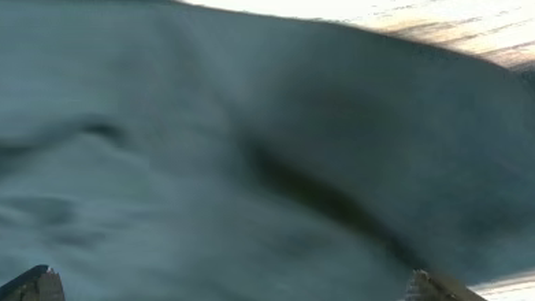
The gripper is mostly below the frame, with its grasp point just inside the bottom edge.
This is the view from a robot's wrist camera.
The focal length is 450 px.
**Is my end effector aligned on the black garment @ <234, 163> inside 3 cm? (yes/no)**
No

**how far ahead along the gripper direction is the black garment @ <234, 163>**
5.1 in

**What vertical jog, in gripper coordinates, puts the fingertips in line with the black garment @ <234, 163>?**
Down by 1.6 in

